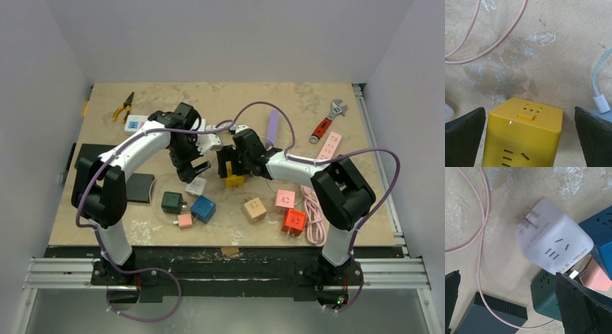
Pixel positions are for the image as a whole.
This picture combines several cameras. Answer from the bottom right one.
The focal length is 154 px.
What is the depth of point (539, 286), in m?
0.22
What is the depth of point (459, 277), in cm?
14.2
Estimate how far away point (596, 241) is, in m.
0.16
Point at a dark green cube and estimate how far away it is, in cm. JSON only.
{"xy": [545, 294], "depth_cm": 20.0}
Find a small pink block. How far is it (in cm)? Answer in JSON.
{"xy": [595, 278], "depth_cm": 21.9}
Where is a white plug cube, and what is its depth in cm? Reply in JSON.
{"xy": [554, 242], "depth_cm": 14.6}
